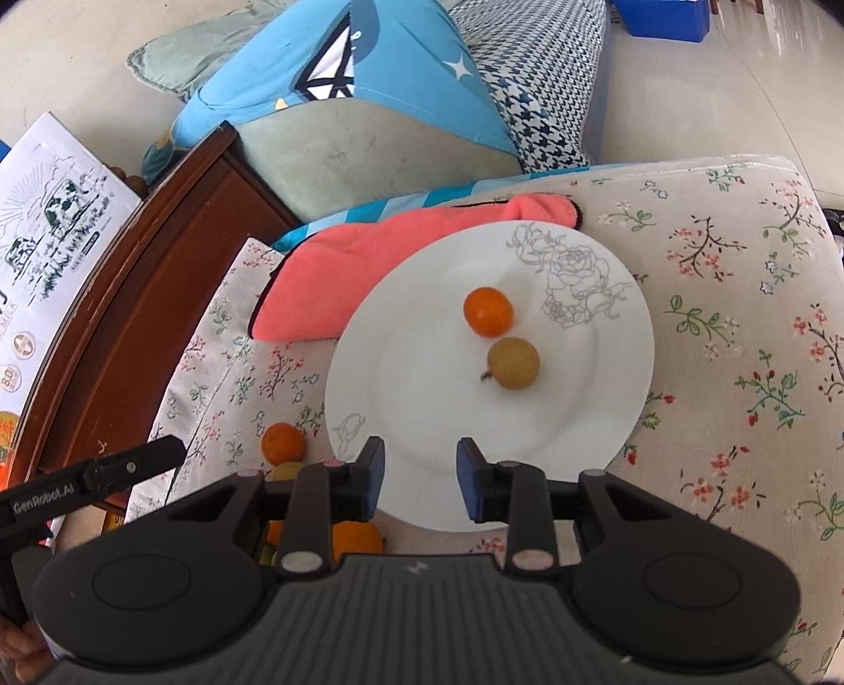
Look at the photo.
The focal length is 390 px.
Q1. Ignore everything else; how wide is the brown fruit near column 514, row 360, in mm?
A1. 28 mm

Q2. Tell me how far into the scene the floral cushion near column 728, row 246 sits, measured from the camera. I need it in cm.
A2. 18.3 cm

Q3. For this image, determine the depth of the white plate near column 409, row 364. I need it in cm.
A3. 25.6 cm

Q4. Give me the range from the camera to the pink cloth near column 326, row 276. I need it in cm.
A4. 32.6 cm

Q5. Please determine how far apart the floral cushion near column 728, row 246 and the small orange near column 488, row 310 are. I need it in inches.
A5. 6.6 in

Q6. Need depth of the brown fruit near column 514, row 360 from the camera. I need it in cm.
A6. 20.1 cm

